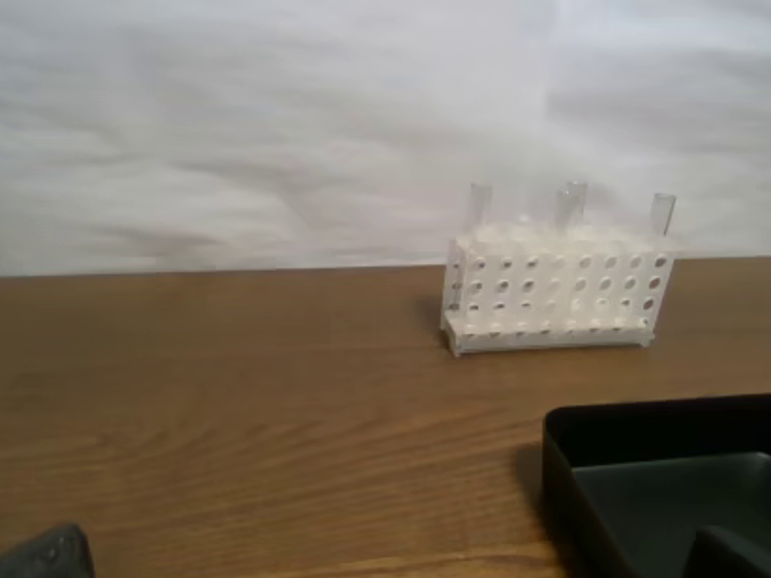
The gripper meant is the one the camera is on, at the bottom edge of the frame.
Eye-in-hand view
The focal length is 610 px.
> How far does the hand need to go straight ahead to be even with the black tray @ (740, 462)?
roughly 25.3cm
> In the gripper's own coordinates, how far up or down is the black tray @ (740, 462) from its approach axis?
17.2cm down
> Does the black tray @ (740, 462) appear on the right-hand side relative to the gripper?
yep
